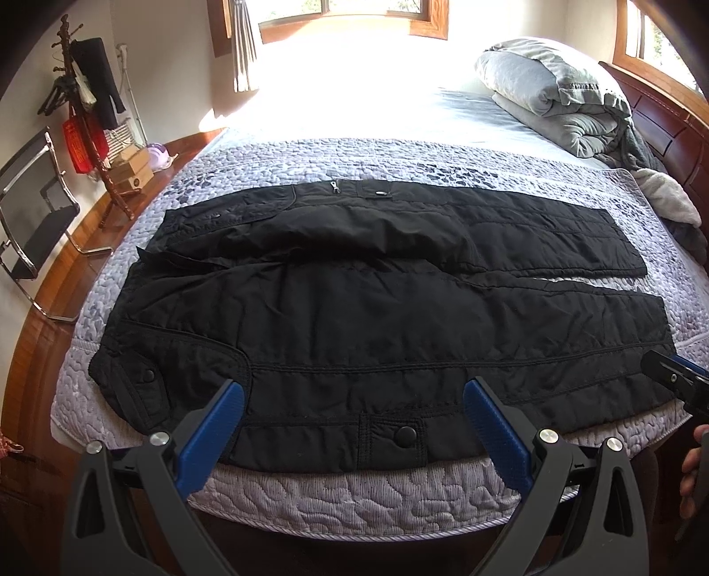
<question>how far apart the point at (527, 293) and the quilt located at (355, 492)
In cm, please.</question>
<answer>30.2 cm.</answer>
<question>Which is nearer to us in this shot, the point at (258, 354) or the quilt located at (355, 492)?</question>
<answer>The quilt located at (355, 492).</answer>
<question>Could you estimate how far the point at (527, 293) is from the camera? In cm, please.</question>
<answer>29.6 cm.</answer>
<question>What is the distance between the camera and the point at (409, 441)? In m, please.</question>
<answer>0.209 m.</answer>
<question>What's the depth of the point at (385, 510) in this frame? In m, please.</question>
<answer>0.187 m.</answer>
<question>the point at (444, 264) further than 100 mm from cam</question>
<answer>Yes.</answer>
